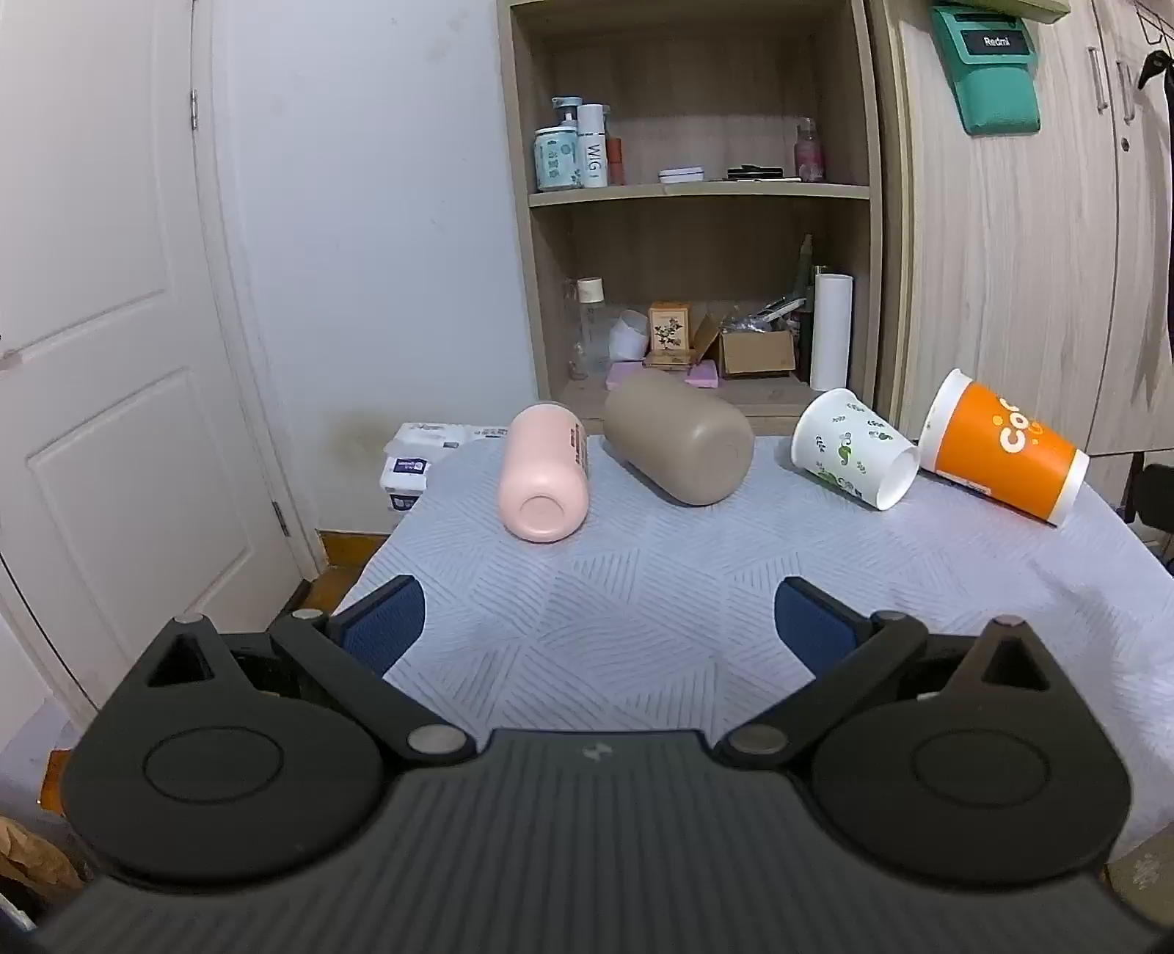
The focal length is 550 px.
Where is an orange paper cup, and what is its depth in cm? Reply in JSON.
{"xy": [980, 442], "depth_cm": 32.8}
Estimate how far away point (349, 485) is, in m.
1.380
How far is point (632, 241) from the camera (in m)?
0.932
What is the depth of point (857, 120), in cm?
58.8
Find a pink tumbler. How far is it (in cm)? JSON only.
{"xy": [544, 468], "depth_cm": 34.0}
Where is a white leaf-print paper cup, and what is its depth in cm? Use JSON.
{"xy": [841, 442], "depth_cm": 35.9}
